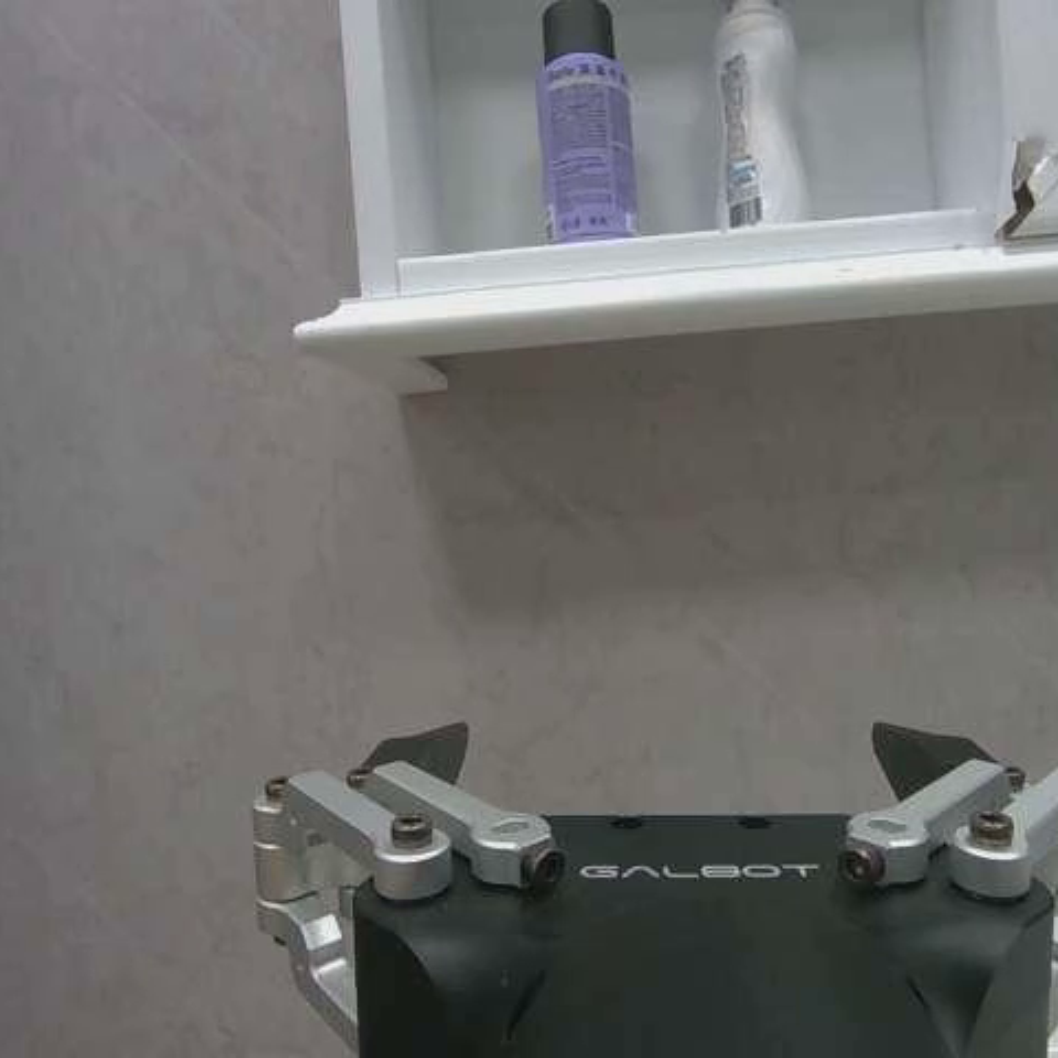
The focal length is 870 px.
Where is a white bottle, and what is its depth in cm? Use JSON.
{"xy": [763, 170], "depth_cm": 42.0}
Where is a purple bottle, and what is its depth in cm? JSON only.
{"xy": [583, 93], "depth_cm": 39.8}
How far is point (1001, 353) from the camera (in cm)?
46.8
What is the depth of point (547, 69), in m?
0.404
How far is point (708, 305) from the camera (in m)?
0.360
